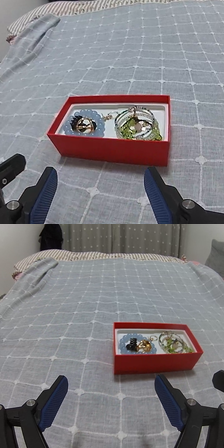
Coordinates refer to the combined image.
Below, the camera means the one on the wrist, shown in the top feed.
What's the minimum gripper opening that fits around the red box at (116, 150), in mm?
112 mm.

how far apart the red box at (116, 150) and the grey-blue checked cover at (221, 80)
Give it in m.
0.318 m.

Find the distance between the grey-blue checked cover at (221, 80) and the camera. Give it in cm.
34.1 cm.

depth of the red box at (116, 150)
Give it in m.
0.241 m.

